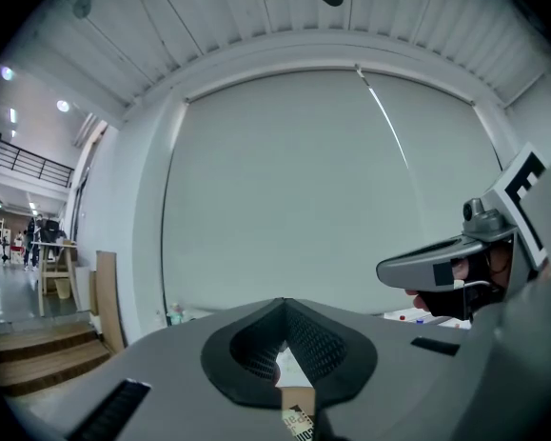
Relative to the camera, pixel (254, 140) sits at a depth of 0.890 metres.
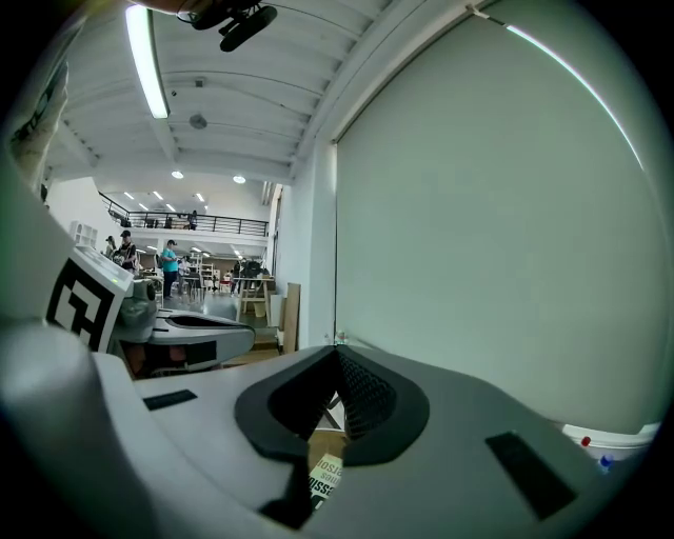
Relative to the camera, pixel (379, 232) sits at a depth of 0.900 metres.
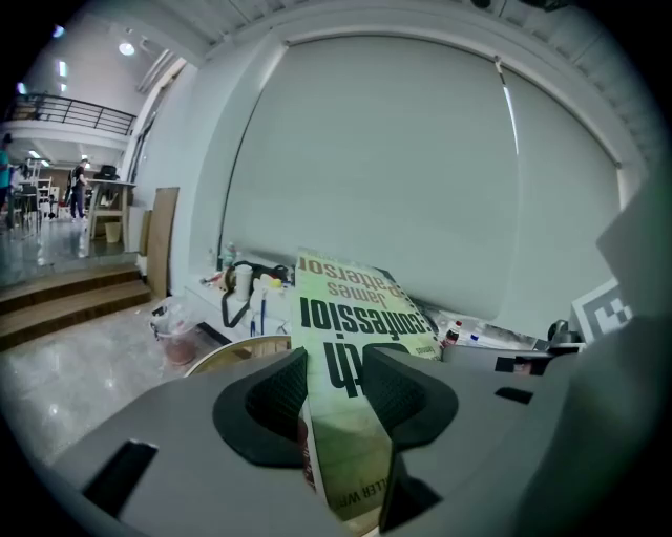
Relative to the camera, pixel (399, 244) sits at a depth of 0.674 metres.
